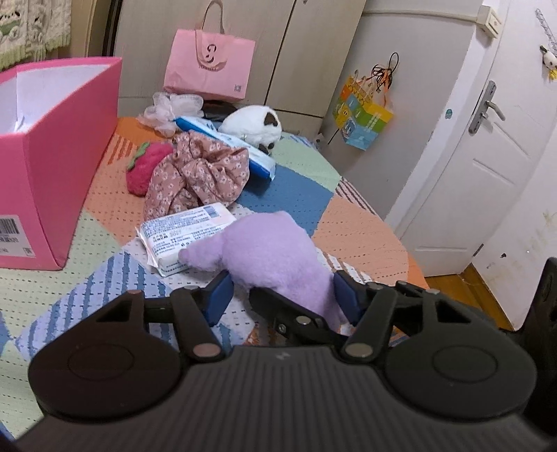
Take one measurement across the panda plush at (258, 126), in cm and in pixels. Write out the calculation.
Actual span ≈ 7.6 cm
Edge pixels: (230, 113), (281, 136)
Span in the image = √((281 - 230)² + (136 - 113)²) = 56 px
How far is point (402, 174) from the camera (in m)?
0.83
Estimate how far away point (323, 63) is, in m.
1.08
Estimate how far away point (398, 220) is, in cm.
93.7
